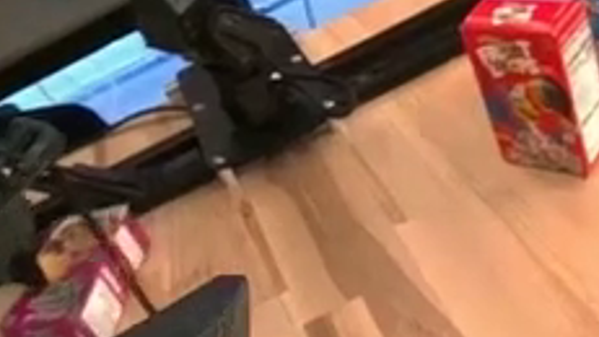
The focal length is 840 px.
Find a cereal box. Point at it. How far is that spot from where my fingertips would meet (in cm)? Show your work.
Where the fingertips would meet: at (435, 291), depth ≈ 10.9 cm
Cereal box: at (530, 53), depth ≈ 54.5 cm
Ahead = object depth - fingertip depth = 54.5 - 10.9 = 43.6 cm
Right of the fingertips ≈ 10.4 cm
Down from the fingertips ≈ -8.0 cm
Distance = √(ahead² + right² + down²) = √(43.6² + 10.4² + (-8.0)²) = 45.5 cm
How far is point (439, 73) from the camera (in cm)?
76.4
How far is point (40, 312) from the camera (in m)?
0.596
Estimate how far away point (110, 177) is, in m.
0.746
